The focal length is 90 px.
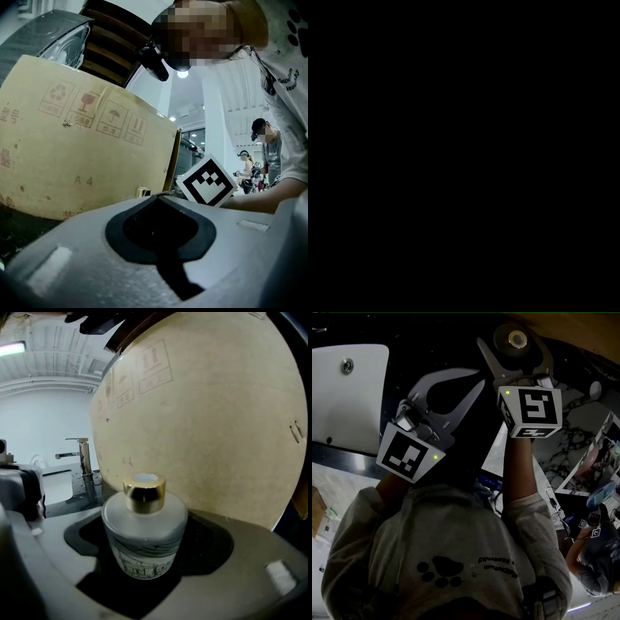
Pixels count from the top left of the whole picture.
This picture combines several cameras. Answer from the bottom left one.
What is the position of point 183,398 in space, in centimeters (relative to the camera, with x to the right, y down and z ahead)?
(2.9, -6.4, 7.3)

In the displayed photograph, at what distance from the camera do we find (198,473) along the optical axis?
89 mm

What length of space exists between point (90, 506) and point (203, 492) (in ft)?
0.700

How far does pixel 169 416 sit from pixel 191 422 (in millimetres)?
24

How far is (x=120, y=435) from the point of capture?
6.19 inches

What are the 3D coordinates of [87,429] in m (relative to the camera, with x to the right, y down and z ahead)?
(-1.692, -0.950, 1.872)

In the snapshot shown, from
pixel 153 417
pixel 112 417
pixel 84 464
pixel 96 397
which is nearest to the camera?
pixel 153 417

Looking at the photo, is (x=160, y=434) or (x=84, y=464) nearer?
(x=160, y=434)

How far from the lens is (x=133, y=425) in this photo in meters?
0.126

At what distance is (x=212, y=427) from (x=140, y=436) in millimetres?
89

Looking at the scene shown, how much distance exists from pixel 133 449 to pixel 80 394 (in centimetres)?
289.7

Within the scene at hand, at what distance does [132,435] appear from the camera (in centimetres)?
13.5

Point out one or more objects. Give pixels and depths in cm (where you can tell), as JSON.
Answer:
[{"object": "gold cap", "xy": [145, 492], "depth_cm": 6.7}, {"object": "large cardboard box", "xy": [205, 419], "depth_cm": 7.0}, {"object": "small frosted-glass bottle", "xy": [143, 543]}]

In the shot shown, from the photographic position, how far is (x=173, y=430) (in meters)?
0.091

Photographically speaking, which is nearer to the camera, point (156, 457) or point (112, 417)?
point (156, 457)

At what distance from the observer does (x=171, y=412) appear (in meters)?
0.085

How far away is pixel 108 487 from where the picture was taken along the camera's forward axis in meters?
0.263

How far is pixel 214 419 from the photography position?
0.065 meters
